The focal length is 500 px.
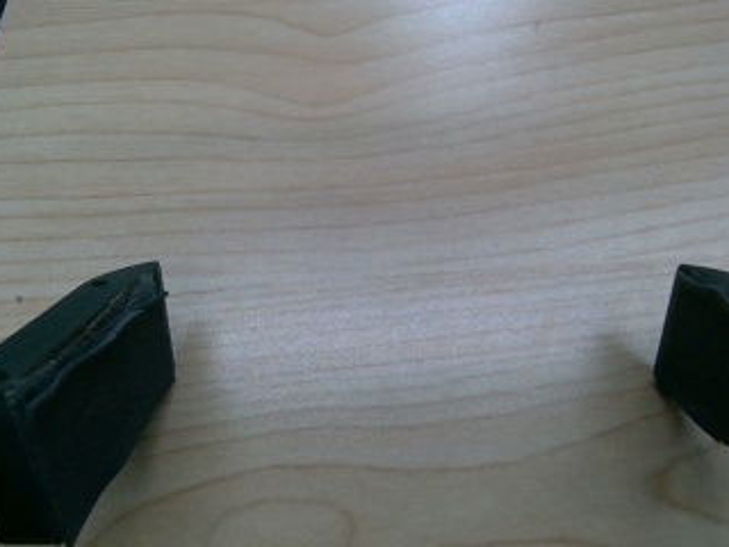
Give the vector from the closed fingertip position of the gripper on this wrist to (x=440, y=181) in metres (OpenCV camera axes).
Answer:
(0.008, -0.023, 0.003)

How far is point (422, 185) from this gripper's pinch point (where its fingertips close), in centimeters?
2.3

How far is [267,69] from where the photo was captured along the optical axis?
0.424ft

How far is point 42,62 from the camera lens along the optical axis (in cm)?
13.1

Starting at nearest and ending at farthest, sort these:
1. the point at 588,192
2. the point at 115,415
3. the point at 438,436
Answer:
the point at 115,415, the point at 438,436, the point at 588,192

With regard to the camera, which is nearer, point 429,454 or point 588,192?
point 429,454

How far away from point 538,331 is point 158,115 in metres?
0.104

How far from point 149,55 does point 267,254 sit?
0.230 feet

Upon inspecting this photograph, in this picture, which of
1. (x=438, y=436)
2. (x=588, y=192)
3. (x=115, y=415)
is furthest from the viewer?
(x=588, y=192)

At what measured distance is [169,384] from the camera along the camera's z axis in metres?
0.094

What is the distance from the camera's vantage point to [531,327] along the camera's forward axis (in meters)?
0.100

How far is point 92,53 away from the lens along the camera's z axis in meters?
0.132

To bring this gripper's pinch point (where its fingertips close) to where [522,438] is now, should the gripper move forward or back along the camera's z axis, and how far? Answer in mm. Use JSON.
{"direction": "back", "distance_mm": 21}

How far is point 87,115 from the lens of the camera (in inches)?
4.86

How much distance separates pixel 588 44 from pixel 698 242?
6.1 cm

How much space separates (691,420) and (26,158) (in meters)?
0.155

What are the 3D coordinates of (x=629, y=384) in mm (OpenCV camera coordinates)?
(51, 21, 95)

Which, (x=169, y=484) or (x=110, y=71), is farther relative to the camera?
(x=110, y=71)

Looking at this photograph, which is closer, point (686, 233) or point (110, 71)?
point (686, 233)

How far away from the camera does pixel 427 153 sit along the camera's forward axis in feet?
0.385

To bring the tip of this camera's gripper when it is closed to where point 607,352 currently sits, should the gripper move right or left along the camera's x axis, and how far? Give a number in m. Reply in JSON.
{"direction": "right", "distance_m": 0.038}

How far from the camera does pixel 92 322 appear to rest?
0.219 ft

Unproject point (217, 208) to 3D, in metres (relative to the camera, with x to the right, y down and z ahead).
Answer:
(-0.033, -0.015, 0.112)

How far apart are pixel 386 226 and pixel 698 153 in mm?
77

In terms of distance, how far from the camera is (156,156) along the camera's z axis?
118 mm

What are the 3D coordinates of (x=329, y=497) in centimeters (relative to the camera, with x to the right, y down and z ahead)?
(-0.6, 4.0, 8.7)
